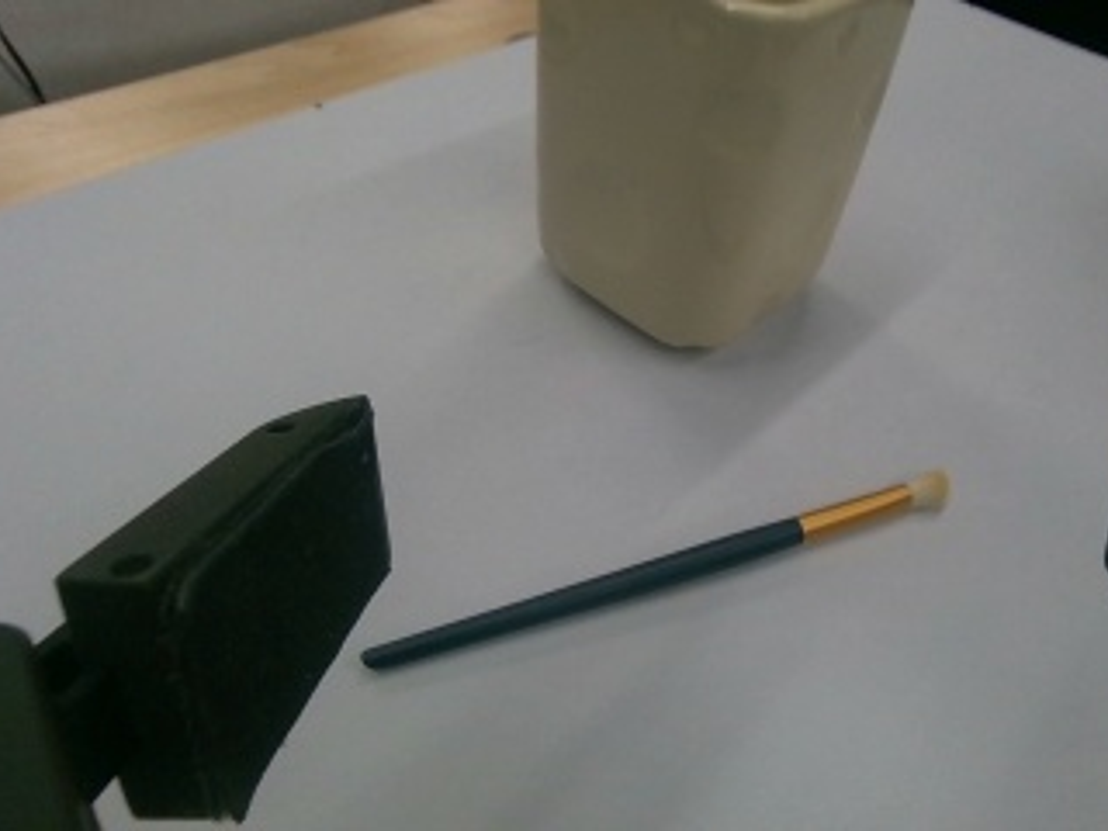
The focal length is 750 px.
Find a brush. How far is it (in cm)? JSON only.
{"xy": [628, 579], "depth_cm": 18.5}
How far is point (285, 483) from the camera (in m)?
0.073
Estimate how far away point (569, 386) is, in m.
0.230
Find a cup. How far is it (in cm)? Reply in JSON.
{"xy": [715, 157], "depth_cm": 18.6}
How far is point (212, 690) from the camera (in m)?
0.062
